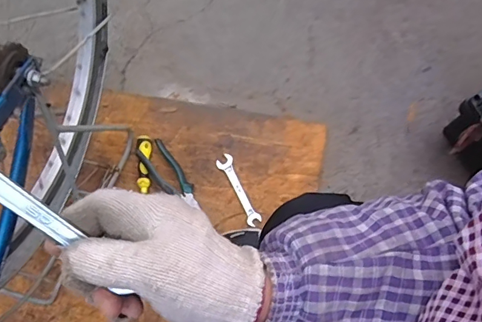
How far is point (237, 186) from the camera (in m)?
0.890
